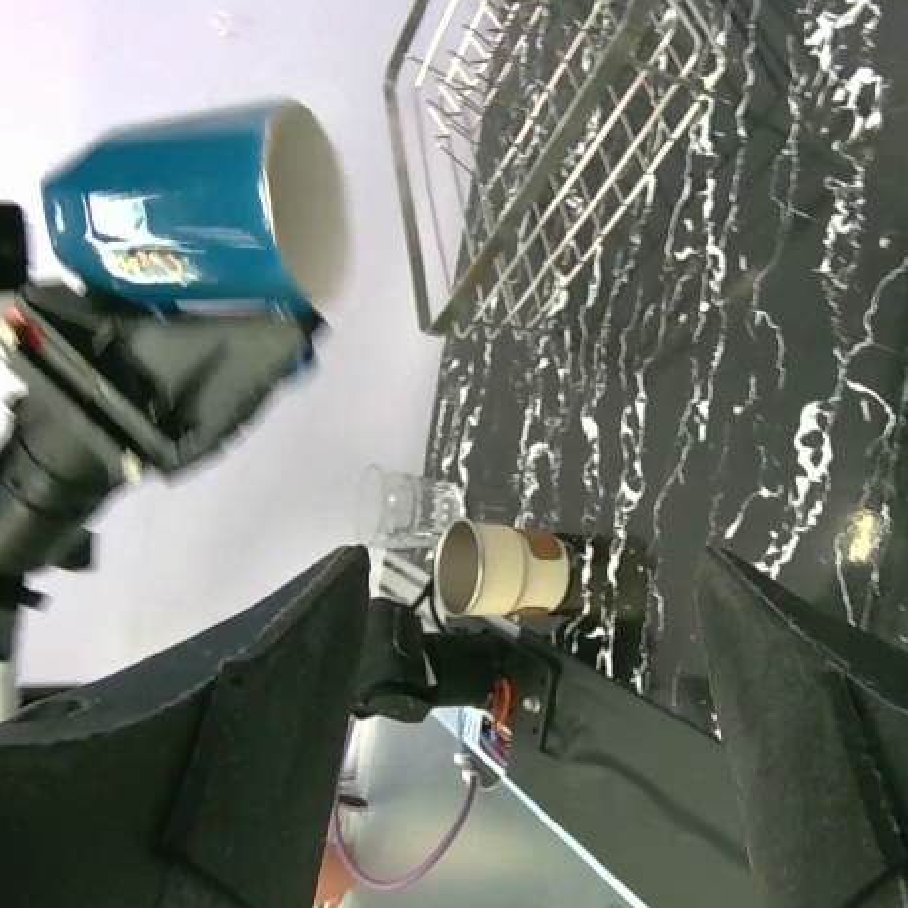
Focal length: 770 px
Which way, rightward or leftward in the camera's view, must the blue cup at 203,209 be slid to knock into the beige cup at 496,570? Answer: Rightward
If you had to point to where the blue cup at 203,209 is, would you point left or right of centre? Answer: Left
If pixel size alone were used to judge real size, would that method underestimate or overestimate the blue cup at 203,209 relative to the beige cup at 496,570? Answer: Overestimate
